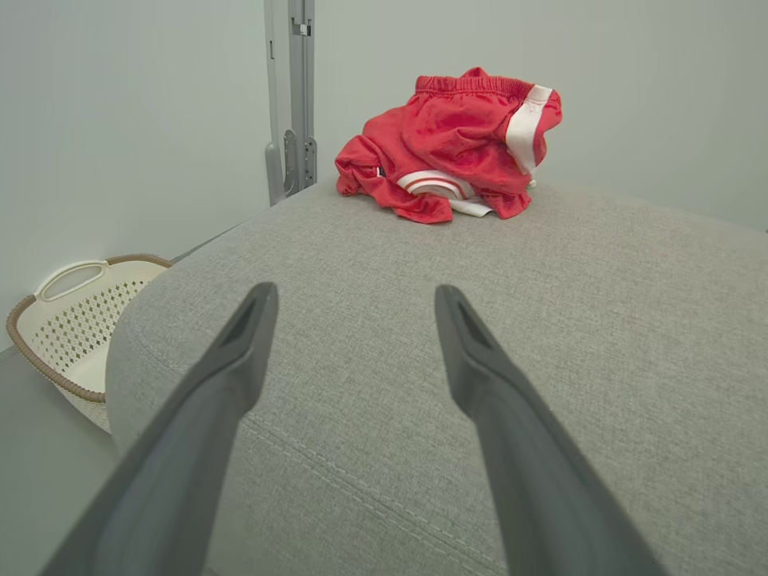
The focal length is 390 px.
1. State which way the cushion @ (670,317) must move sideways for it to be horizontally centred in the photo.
Left.
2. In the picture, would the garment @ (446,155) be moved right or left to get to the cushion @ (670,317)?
Right.
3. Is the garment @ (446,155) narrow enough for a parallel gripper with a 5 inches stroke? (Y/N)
N.
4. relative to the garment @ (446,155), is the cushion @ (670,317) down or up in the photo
Down.
